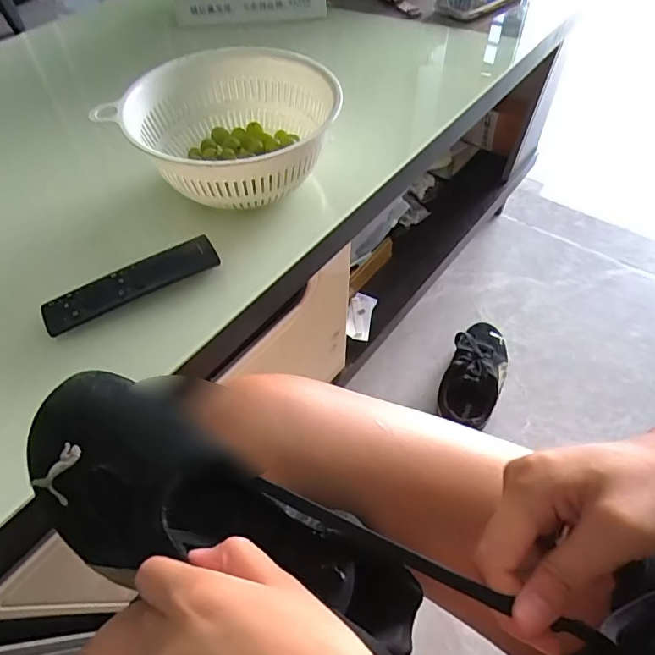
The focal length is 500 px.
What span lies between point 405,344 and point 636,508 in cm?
74.6

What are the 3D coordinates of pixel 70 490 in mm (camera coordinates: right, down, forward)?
(-126, 80, 244)

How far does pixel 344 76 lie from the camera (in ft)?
3.206

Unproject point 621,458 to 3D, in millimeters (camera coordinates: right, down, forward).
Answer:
(131, 58, 222)

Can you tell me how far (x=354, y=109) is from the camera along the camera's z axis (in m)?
1.142

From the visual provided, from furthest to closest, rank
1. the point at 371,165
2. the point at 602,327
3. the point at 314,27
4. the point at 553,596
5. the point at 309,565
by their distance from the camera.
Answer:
the point at 371,165, the point at 602,327, the point at 314,27, the point at 309,565, the point at 553,596

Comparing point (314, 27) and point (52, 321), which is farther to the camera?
point (314, 27)

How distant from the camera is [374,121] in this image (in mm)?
1204

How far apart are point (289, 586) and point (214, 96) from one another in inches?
19.78

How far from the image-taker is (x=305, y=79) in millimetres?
525

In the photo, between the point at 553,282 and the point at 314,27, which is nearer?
the point at 314,27

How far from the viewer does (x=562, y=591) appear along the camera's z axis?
20.6cm

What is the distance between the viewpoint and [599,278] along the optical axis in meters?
1.082

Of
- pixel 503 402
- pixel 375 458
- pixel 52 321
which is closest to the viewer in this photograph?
pixel 375 458

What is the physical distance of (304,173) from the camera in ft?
1.525

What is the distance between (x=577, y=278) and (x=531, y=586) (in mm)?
1006

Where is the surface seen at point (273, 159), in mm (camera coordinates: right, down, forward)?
(-45, -141, 417)

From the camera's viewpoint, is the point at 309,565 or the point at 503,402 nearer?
the point at 309,565

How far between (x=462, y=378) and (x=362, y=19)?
59.0 cm

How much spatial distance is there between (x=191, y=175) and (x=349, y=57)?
0.621 m

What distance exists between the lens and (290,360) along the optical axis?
29.33 inches

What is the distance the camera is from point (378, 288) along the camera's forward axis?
933 millimetres

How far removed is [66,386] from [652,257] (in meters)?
1.245
